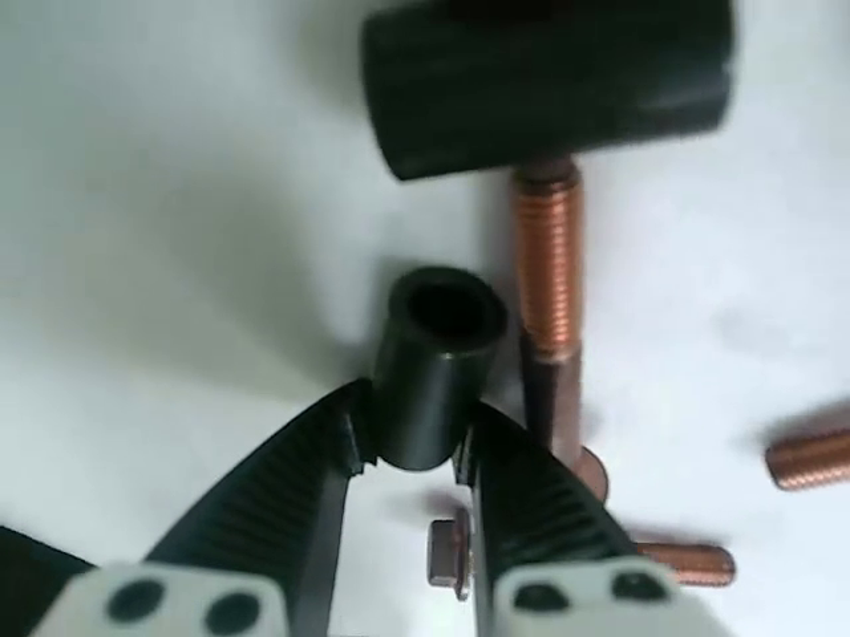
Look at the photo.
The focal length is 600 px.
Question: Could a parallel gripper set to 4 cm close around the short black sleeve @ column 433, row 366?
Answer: Yes

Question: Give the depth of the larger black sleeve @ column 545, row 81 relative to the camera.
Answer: 6.6 cm

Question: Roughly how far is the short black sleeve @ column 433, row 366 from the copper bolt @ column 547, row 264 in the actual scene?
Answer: 2.5 cm

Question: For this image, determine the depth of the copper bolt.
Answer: 8.8 cm

